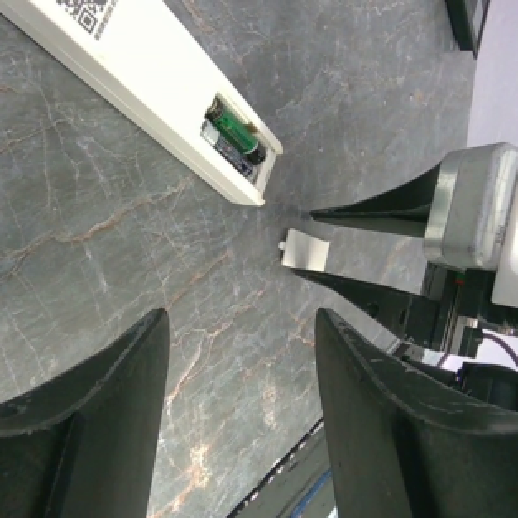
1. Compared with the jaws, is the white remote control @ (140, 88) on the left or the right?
left
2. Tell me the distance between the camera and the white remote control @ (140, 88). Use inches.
6.2 in
